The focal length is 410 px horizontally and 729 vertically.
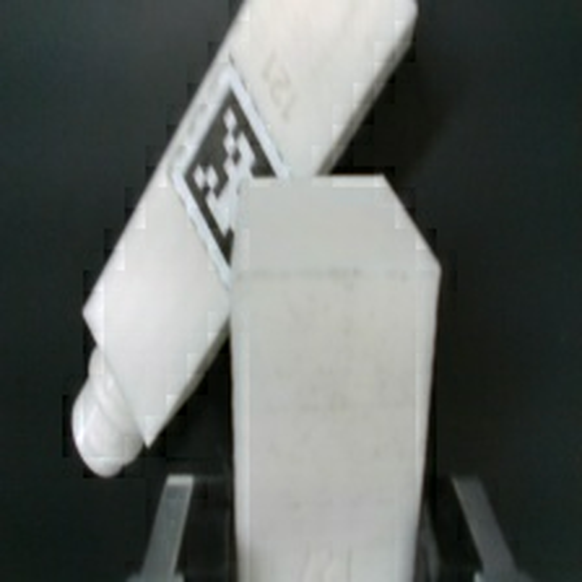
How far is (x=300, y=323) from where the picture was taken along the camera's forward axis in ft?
0.221

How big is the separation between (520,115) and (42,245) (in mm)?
171

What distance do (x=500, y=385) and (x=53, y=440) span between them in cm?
17.1

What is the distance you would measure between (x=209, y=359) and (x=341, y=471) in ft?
0.216

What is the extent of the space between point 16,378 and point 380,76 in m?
0.162

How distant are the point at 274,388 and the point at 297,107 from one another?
4.9 centimetres

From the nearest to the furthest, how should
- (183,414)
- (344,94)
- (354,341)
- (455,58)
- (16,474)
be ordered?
(354,341) → (344,94) → (455,58) → (183,414) → (16,474)

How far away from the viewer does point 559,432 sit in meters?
0.125

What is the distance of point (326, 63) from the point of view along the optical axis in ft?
0.333

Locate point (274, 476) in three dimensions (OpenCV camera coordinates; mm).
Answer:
(-4, 19, 73)

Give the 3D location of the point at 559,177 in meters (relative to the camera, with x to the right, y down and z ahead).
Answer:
(0.077, -0.018, 0.119)

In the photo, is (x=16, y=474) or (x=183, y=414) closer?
(x=183, y=414)

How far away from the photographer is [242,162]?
109 mm

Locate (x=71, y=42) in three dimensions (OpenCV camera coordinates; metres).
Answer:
(-0.082, -0.050, 0.151)

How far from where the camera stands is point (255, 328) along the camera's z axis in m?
0.067

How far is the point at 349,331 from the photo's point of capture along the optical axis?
68 millimetres

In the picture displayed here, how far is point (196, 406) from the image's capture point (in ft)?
0.506

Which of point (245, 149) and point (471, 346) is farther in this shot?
point (471, 346)

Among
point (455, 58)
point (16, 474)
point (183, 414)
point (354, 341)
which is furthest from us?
point (16, 474)

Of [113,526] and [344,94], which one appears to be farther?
[113,526]

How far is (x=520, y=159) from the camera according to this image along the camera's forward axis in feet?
0.397

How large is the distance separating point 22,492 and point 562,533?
208 millimetres

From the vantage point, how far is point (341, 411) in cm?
7.1
